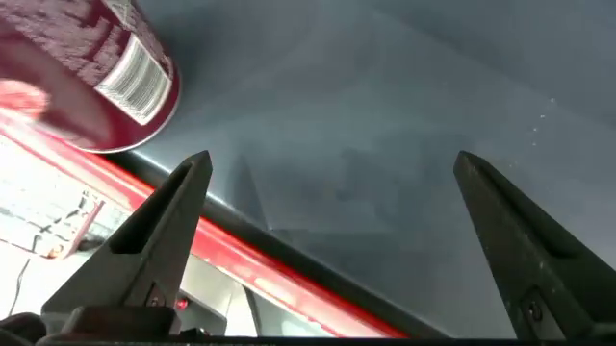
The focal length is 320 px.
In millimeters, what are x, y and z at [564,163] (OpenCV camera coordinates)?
(133, -4, 163)

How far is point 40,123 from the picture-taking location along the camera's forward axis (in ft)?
0.43

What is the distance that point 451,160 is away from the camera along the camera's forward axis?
161 millimetres

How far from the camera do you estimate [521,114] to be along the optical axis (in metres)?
0.17

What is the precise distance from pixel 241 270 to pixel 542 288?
11.7 cm

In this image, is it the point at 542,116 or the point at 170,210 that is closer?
the point at 170,210

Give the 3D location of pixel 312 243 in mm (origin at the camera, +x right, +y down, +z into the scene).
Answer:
(3, 33, 147)

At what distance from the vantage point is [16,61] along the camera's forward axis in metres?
0.10

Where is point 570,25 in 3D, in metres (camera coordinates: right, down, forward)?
(0.155, -0.086, 0.186)

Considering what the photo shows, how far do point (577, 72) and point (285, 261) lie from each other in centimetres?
19.1

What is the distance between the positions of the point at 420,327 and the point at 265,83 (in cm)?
13.9

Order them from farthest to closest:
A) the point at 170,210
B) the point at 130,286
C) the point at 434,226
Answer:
the point at 434,226 → the point at 170,210 → the point at 130,286

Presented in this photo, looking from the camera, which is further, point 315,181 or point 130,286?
point 315,181

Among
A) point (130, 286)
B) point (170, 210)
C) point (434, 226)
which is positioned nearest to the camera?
point (130, 286)

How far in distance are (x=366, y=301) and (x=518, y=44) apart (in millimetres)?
166

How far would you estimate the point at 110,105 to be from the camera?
0.14 m

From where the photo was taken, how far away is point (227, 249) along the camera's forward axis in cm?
15.1

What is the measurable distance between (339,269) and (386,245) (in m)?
0.03

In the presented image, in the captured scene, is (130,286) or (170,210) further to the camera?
(170,210)

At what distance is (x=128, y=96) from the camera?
5.53 inches

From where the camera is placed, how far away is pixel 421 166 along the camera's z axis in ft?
0.52

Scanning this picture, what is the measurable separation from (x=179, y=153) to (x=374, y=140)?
9.8cm

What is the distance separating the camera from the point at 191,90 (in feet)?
0.54
